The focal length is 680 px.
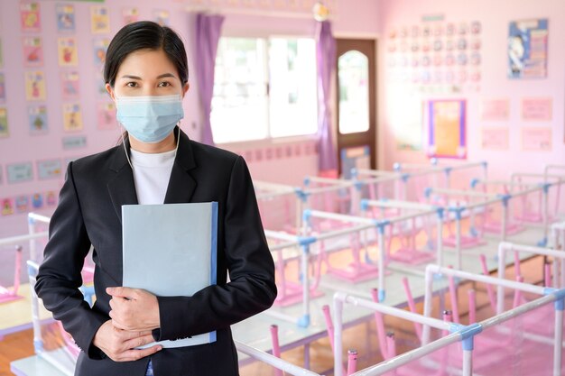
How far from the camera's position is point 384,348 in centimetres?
273

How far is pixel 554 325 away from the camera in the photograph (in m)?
2.44

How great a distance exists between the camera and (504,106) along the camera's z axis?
740 cm

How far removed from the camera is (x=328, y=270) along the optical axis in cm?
439

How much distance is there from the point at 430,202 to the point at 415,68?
2769 mm

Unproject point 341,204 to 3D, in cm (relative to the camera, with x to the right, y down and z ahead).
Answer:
(55, 15, 630)

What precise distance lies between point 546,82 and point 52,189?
4.97 m

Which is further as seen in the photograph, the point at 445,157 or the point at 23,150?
the point at 445,157

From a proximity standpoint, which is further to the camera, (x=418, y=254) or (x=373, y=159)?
(x=373, y=159)

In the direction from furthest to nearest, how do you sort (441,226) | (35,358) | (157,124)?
(441,226) → (35,358) → (157,124)

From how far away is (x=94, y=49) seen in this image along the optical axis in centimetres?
570

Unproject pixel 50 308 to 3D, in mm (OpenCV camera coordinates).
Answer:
(-413, 216, 1217)

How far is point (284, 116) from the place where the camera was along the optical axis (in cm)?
749

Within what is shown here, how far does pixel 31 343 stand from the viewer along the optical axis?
4.24m

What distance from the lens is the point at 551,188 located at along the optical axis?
6.78 meters

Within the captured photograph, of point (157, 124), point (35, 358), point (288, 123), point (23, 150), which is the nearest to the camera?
point (157, 124)

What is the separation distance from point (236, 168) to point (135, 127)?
192 mm

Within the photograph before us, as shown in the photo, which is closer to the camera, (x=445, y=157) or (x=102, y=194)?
(x=102, y=194)

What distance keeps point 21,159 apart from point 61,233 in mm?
4402

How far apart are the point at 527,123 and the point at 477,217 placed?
244 centimetres

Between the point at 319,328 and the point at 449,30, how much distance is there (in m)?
5.23

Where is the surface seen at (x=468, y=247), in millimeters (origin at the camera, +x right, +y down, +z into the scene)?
(1373, 439, 5020)

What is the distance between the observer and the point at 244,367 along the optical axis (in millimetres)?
1859
